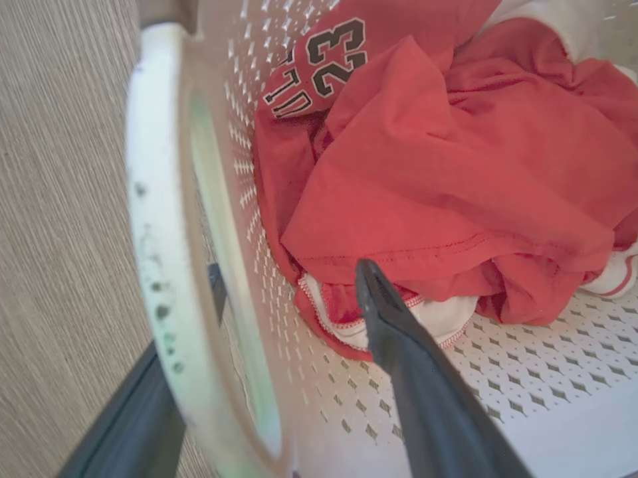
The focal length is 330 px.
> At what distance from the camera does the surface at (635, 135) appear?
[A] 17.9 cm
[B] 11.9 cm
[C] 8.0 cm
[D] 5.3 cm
A
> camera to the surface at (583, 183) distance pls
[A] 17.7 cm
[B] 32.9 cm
A
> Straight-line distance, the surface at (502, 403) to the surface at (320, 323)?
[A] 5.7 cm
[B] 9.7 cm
B
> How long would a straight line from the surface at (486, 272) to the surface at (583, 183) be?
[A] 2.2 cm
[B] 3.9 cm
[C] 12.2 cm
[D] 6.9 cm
D
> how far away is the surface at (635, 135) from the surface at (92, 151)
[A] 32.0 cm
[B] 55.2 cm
A
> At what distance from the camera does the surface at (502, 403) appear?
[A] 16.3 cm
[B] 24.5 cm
A
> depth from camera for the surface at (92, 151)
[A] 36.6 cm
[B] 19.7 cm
B
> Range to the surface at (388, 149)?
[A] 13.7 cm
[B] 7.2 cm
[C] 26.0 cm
A
